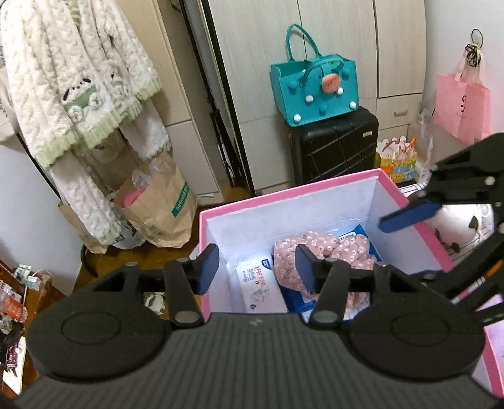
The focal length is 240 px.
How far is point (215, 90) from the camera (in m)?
1.034
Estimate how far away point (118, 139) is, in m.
0.961
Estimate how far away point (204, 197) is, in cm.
130.1
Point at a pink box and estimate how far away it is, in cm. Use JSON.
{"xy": [283, 196], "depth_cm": 23.7}
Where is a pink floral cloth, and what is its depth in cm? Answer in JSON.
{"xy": [324, 249], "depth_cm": 23.5}
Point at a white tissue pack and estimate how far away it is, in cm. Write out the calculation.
Location: (259, 289)
Opposite edges: (241, 293), (277, 283)
Apparent size = √((277 − 241)² + (293 − 283)²) = 37 px
True size ≈ 4.2 cm
Depth = focal length × true size / apparent size = 240 × 4.2 / 37 = 27.2 cm
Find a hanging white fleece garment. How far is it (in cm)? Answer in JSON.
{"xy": [72, 94], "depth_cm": 43.9}
